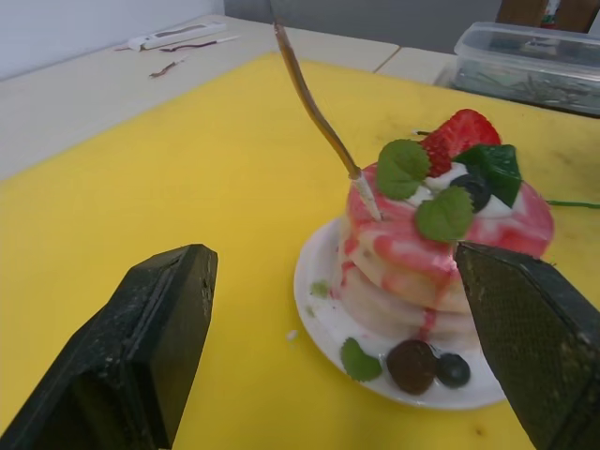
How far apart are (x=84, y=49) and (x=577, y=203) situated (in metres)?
0.620

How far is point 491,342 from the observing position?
0.084 metres

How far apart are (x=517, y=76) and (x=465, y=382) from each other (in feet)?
1.244

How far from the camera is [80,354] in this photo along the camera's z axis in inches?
2.26

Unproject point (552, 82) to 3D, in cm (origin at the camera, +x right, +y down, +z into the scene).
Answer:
(26.3, -15.2, 38.1)

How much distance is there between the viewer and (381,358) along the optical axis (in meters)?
0.147

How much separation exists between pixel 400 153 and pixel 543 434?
94 millimetres

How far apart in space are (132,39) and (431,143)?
0.573 m

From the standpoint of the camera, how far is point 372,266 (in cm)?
13.9

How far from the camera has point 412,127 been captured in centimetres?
33.8

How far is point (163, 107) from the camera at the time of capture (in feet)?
1.169

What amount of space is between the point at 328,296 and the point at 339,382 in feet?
0.122

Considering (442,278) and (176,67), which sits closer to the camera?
(442,278)

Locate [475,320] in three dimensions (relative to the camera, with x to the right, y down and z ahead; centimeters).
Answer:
(4.4, 2.3, 9.2)

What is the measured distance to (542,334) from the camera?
2.59 inches

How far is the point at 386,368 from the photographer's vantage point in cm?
14.4

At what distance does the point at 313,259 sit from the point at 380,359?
59mm

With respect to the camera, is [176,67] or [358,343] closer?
[358,343]

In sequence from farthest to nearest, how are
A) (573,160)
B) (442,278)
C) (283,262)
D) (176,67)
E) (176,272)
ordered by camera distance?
1. (176,67)
2. (573,160)
3. (283,262)
4. (442,278)
5. (176,272)

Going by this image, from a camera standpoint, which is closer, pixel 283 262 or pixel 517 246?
pixel 517 246

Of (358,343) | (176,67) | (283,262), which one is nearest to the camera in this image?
(358,343)

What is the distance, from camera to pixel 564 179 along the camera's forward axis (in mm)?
281

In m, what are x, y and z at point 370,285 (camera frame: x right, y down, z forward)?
(0.027, 0.023, 0.147)
